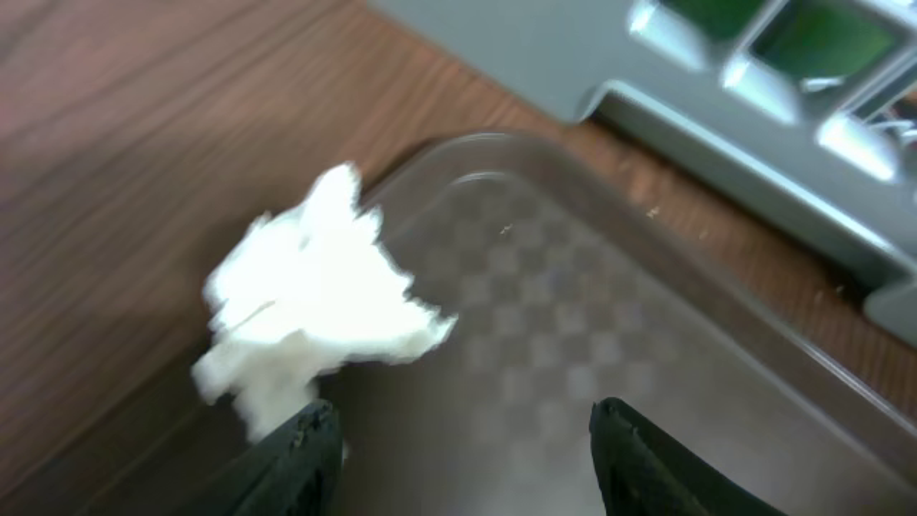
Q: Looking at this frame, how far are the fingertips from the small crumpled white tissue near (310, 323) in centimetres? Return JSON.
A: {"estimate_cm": 6.5}
